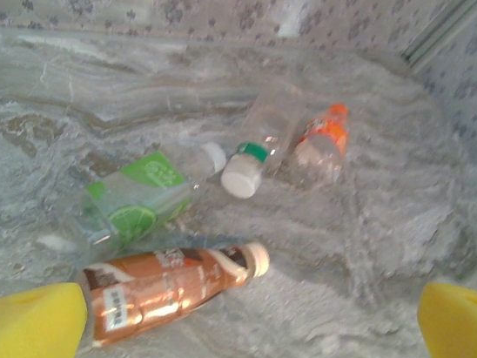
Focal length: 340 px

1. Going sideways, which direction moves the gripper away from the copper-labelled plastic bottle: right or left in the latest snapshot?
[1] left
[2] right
2
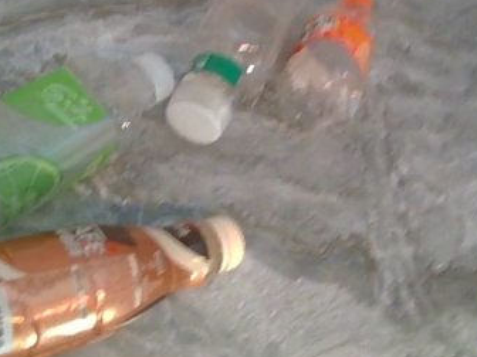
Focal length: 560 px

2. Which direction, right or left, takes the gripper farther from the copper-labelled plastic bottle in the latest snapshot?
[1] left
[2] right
2
